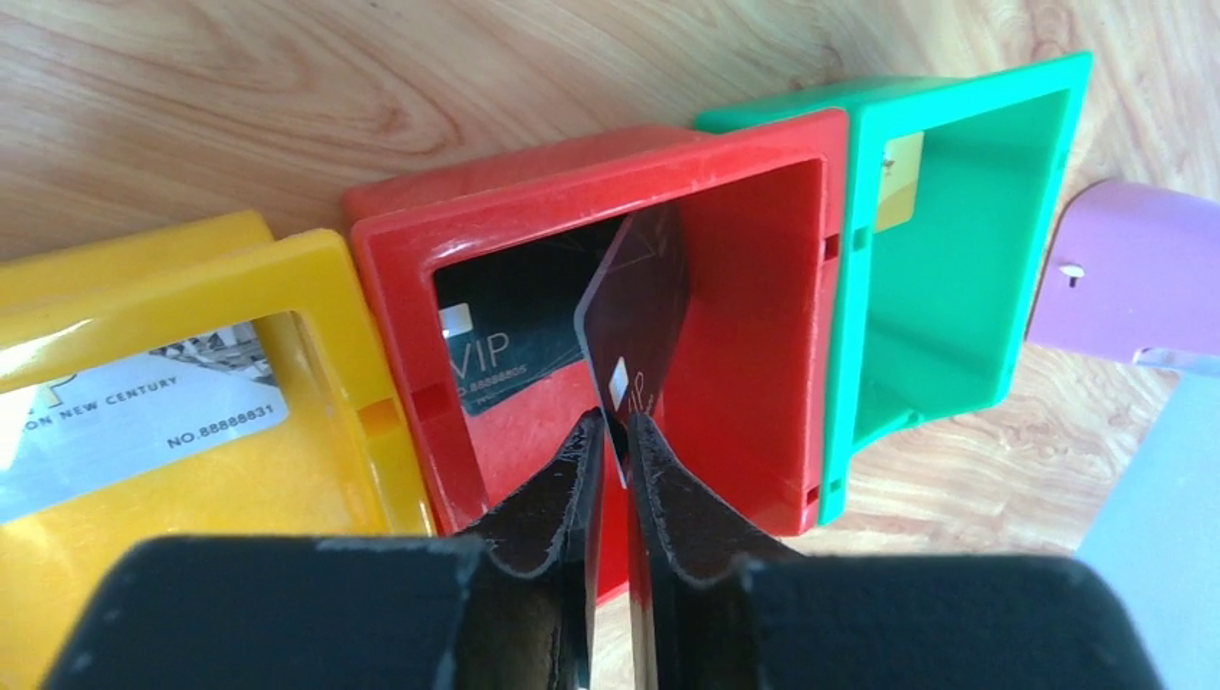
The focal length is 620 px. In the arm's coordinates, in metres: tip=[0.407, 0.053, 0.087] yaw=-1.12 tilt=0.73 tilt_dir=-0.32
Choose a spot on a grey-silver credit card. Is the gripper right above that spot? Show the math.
Grey-silver credit card: at (638, 293)
Where the gripper would land: (530, 357)
Gap right in the picture: about 0.016 m
Gap up in the picture: about 0.027 m
Picture right, in the arm's axes = (cos(yaw), sin(yaw)) = (cos(-1.12), sin(-1.12)) = (0.436, -0.900)
Picture up, in the arm's axes = (-sin(yaw), cos(yaw)) = (0.900, 0.436)
Move = gap right * picture right + gap up * picture up = 0.016 * (0.436, -0.900) + 0.027 * (0.900, 0.436) = (0.031, -0.003) m
Goal = tip + move = (0.407, 0.053) + (0.031, -0.003) = (0.438, 0.050) m
Length of the move = sqrt(0.031^2 + (-0.003)^2) = 0.031 m
Lined up (within 0.02 m)? 0.031 >= 0.02, so no
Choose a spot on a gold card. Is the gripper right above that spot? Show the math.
Gold card: at (899, 193)
Where the gripper would land: (530, 357)
Gap right in the picture: about 0.163 m
Gap up in the picture: about 0.039 m
Picture right, in the arm's axes = (cos(yaw), sin(yaw)) = (cos(-1.12), sin(-1.12)) = (0.436, -0.900)
Picture up, in the arm's axes = (-sin(yaw), cos(yaw)) = (0.900, 0.436)
Move = gap right * picture right + gap up * picture up = 0.163 * (0.436, -0.900) + 0.039 * (0.900, 0.436) = (0.106, -0.130) m
Goal = tip + move = (0.407, 0.053) + (0.106, -0.130) = (0.513, -0.077) m
Length of the move = sqrt(0.106^2 + (-0.130)^2) = 0.168 m
Lined up (within 0.02 m)? 0.168 >= 0.02, so no
